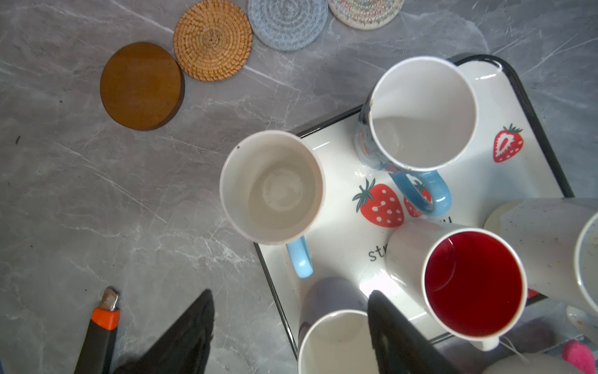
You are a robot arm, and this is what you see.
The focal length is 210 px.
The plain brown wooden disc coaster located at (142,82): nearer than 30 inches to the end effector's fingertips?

Yes

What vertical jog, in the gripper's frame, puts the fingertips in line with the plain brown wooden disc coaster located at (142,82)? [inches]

Up 3.0 inches

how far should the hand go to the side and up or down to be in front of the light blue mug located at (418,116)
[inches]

Right 5.2 inches and up 2.0 inches

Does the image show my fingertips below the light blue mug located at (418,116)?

Yes

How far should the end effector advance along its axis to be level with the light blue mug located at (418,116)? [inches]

6.1 inches

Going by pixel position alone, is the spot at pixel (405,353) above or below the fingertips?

Below

